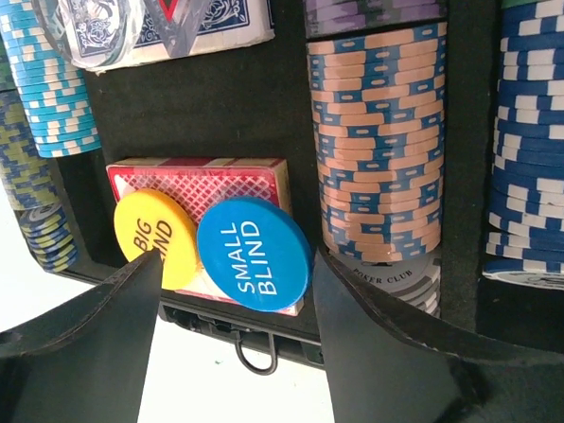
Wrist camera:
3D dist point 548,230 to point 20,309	51 cm.
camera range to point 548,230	11 cm.
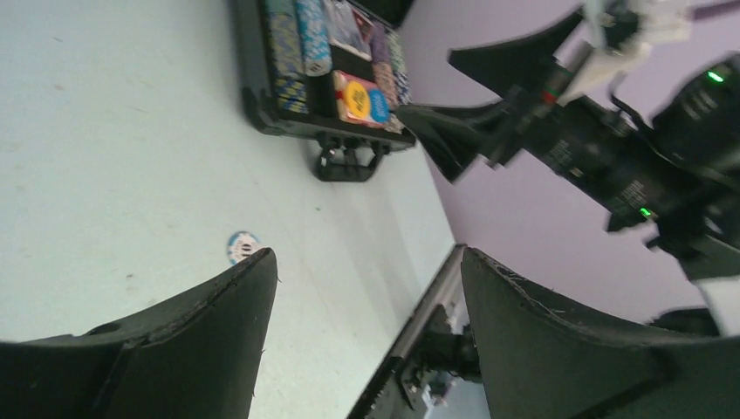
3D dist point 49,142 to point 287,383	32 cm.
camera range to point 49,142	28 cm.
